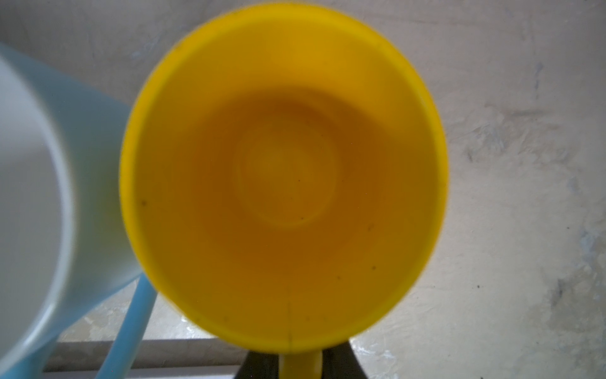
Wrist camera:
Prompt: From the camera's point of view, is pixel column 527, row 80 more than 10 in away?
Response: No.

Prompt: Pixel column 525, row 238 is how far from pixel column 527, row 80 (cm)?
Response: roughly 11.1 cm

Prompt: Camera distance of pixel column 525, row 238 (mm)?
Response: It's roughly 162 mm from the lens.

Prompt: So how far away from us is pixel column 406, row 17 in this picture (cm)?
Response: Roughly 15.2 cm from the viewpoint.

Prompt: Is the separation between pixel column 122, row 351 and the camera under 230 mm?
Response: Yes.

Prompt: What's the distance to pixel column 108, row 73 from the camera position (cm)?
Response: That's 14.3 cm.

